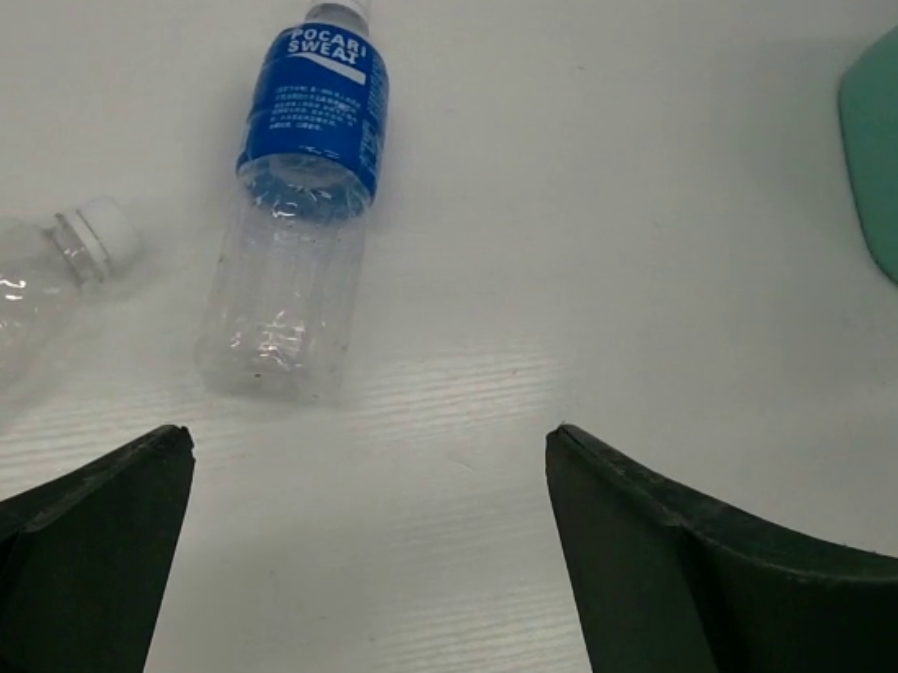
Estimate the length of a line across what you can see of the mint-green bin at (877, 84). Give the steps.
Physical size ≈ 13.9 cm
Edge pixels: (875, 43), (875, 260)
Apparent size = 260 - 43 = 217 px
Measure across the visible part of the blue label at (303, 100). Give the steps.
Physical size ≈ 6.1 cm
Edge pixels: (255, 91), (386, 117)
Apparent size = √((386 - 255)² + (117 - 91)²) = 134 px
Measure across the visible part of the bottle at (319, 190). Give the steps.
Physical size ≈ 6.3 cm
Edge pixels: (237, 173), (371, 201)
Apparent size = √((371 - 237)² + (201 - 173)²) = 137 px
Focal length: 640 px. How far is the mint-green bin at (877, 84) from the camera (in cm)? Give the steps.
Depth = focal length × physical size / apparent size = 640 × 13.9 / 217 = 41.0 cm
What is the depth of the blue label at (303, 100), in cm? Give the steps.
Depth = focal length × physical size / apparent size = 640 × 6.1 / 134 = 29.1 cm
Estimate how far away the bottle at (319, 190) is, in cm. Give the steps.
Depth = focal length × physical size / apparent size = 640 × 6.3 / 137 = 29.4 cm
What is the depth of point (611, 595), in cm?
11.0
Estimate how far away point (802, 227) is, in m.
0.410
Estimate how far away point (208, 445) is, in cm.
29.6
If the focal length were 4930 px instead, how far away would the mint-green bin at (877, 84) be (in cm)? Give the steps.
Depth = focal length × physical size / apparent size = 4930 × 13.9 / 217 = 315.8 cm
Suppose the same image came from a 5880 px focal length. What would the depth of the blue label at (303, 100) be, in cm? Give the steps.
Depth = focal length × physical size / apparent size = 5880 × 6.1 / 134 = 267.7 cm
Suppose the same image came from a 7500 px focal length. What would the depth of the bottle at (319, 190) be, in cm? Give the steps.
Depth = focal length × physical size / apparent size = 7500 × 6.3 / 137 = 344.9 cm
